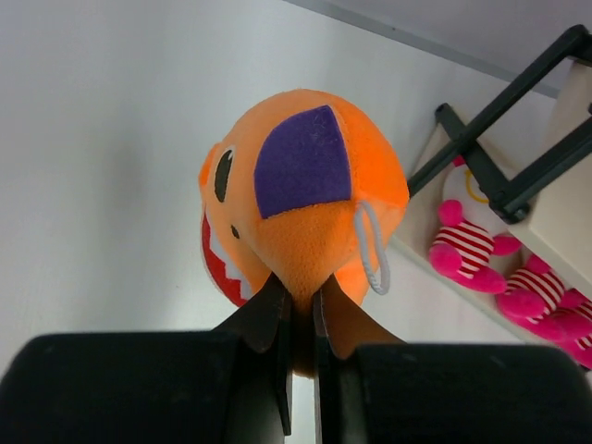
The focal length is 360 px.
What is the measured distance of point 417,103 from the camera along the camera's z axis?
576 millimetres

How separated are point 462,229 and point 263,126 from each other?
420 millimetres

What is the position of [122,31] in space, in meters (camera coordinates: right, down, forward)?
(-0.210, -0.224, 0.421)

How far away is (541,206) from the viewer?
0.33m

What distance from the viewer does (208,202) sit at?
151 mm

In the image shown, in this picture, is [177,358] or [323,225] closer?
[177,358]

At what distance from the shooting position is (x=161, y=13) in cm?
43.9

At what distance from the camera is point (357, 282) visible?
13.0cm

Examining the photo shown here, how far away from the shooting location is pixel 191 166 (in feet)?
1.44

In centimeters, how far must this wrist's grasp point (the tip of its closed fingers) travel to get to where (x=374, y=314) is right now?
40.2

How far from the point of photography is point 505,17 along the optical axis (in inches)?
21.43

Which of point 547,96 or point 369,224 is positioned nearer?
point 369,224

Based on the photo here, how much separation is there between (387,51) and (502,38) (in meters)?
0.20

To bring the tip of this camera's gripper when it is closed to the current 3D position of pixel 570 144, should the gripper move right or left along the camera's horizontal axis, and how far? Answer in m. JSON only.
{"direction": "right", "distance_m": 0.228}

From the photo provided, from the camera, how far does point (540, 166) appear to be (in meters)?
0.32

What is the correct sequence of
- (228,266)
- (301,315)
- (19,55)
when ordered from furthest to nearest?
(19,55) → (228,266) → (301,315)

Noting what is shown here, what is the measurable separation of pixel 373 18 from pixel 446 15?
111mm

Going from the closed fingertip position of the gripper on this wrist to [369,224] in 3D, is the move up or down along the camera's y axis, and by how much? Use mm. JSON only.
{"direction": "up", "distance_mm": 19}

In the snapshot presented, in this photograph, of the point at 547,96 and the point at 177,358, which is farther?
the point at 547,96

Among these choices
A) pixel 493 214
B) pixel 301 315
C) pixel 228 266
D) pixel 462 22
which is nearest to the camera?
pixel 301 315

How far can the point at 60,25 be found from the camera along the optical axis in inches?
15.65

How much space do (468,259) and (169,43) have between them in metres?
0.47

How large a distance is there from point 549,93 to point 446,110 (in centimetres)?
28.9

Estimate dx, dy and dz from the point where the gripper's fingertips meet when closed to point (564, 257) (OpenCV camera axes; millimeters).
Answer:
(248, 14, 188)

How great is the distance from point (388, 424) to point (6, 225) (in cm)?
45.9

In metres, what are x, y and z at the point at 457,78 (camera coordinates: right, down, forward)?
(0.267, -0.247, 0.612)

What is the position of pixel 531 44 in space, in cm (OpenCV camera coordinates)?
(38.9, -30.0, 60.2)
